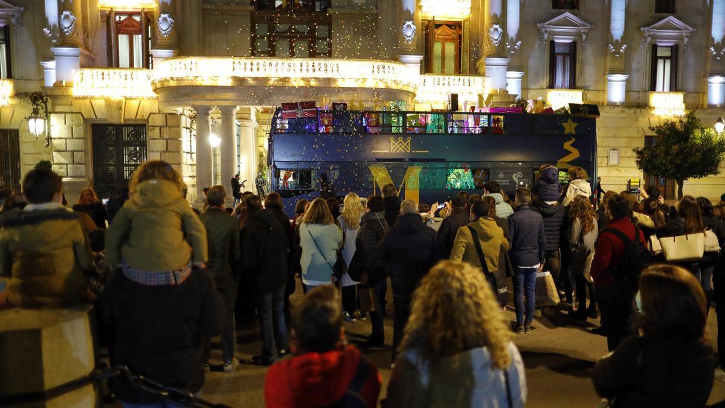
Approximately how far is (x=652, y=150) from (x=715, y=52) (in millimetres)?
7570

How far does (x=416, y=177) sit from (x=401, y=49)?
10.5 metres

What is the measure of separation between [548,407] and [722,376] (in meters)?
2.20

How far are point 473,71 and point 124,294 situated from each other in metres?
26.2

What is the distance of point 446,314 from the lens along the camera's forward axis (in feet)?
9.15

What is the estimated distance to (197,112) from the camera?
871 inches

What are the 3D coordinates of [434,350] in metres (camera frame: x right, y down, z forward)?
(0.34, 0.70, 2.78)

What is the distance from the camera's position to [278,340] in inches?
285

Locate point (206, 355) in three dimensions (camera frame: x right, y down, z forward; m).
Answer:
(-1.09, 1.07, 4.09)

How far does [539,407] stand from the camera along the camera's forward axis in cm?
587

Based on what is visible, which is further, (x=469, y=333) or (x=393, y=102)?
(x=393, y=102)

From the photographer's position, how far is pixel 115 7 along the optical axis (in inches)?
989

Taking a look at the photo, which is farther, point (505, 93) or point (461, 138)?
point (505, 93)

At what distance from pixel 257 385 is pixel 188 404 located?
10.0 feet

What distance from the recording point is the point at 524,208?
8.07 metres

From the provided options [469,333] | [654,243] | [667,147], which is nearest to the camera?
[469,333]

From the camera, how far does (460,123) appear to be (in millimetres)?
17078

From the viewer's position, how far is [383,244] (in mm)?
6586

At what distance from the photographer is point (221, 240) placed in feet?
20.9

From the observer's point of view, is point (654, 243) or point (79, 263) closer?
point (79, 263)

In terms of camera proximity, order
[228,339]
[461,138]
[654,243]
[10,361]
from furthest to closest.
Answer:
[461,138] > [654,243] > [228,339] > [10,361]

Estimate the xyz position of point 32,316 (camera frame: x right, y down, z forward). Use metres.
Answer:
(-2.16, 0.74, 3.81)

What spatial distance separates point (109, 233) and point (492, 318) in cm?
247
